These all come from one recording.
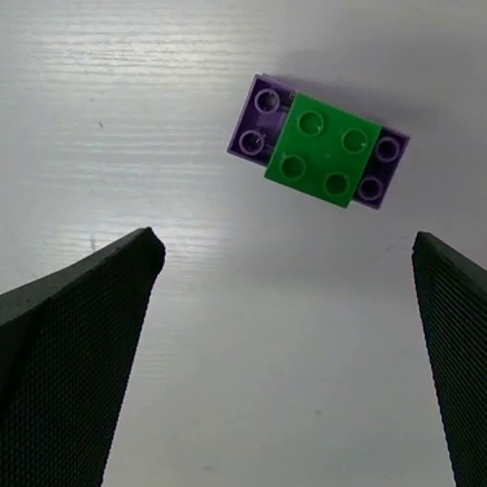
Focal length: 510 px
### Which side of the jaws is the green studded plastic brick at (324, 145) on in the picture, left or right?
right

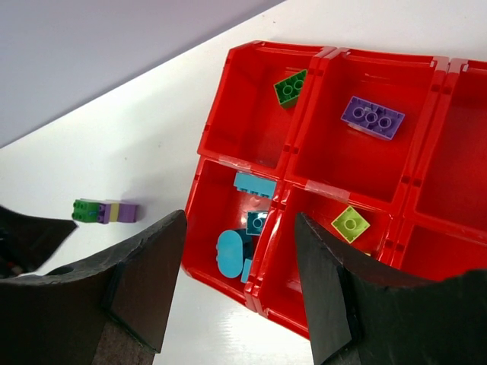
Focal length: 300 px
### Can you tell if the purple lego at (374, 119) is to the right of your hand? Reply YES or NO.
YES

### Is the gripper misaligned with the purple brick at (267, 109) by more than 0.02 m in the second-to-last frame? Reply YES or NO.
NO

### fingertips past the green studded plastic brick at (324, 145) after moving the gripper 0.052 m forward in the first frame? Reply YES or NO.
YES

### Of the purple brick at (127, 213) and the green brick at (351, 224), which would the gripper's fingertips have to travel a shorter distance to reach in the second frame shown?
green brick

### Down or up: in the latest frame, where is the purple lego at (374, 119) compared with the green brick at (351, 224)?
up

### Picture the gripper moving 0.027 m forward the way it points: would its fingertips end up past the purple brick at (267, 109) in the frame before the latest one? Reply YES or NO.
NO

